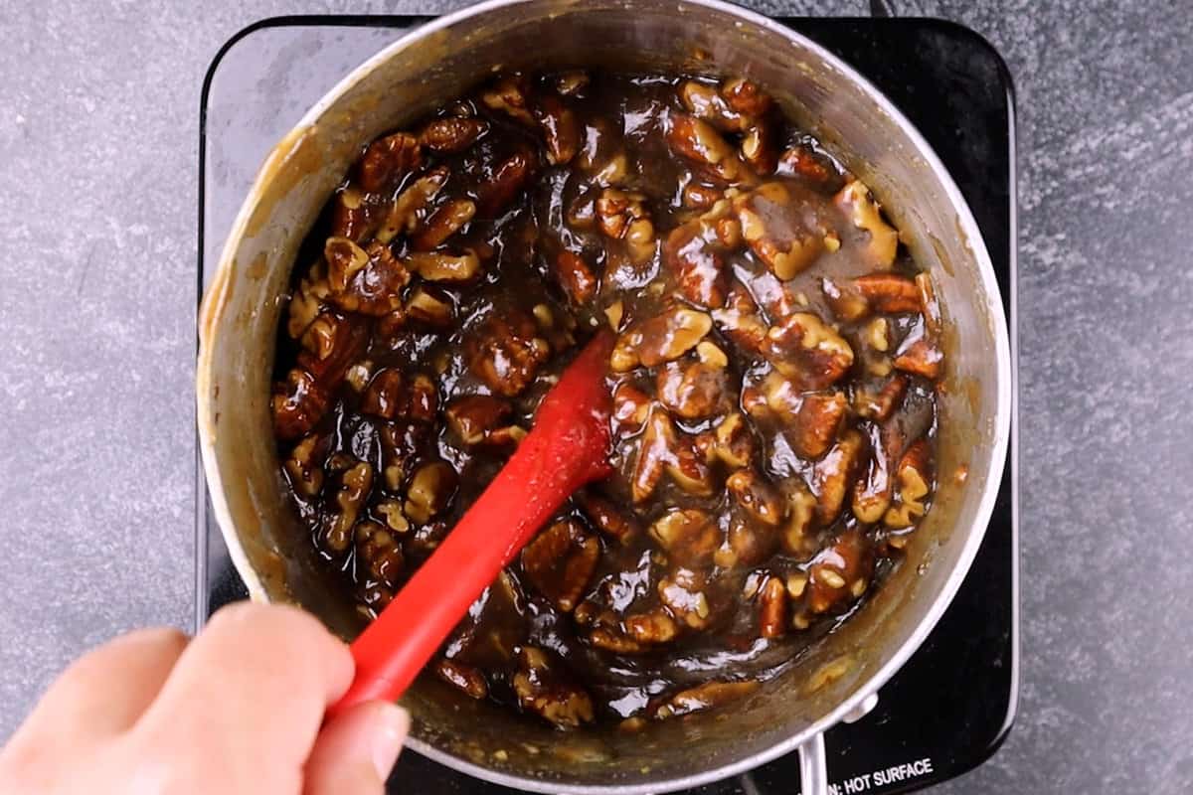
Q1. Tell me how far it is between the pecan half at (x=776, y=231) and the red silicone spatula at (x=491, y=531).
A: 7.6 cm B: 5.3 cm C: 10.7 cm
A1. C

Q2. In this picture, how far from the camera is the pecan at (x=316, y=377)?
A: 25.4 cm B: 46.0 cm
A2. B

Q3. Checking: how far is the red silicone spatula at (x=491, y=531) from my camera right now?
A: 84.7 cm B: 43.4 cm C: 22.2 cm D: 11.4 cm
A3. B

